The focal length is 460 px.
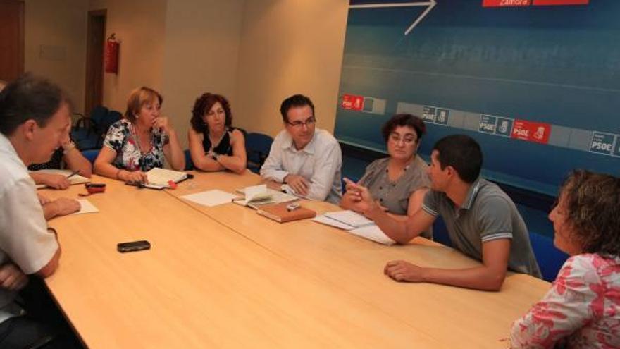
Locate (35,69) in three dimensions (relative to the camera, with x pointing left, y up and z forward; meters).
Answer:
(4.43, 1.69, 7.41)

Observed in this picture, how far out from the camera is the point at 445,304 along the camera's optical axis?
164 cm

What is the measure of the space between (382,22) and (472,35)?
0.95m

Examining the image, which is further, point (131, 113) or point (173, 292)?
point (131, 113)

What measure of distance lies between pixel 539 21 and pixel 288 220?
220cm

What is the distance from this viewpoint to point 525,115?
3.18 m

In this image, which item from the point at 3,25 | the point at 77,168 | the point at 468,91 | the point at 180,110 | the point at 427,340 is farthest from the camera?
the point at 3,25

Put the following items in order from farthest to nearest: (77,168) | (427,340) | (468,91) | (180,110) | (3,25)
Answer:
(3,25) → (180,110) → (468,91) → (77,168) → (427,340)

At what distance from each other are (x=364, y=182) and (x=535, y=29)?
159cm

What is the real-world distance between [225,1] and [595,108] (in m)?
4.47

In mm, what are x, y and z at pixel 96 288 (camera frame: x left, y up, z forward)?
(711, -377, 1528)

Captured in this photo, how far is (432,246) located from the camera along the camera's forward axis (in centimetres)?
227

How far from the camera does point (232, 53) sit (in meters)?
6.05

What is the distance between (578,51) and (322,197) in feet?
6.13

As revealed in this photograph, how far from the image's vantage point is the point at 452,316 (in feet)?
5.11

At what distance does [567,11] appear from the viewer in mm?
2955

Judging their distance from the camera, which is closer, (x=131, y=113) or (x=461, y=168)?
(x=461, y=168)

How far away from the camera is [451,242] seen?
94.3 inches

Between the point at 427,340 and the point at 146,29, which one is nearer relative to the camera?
the point at 427,340

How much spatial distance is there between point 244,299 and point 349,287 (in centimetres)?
40

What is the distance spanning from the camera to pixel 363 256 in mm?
2025

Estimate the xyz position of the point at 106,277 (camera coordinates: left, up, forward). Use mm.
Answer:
(713, -360, 1607)

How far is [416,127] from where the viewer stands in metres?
2.65
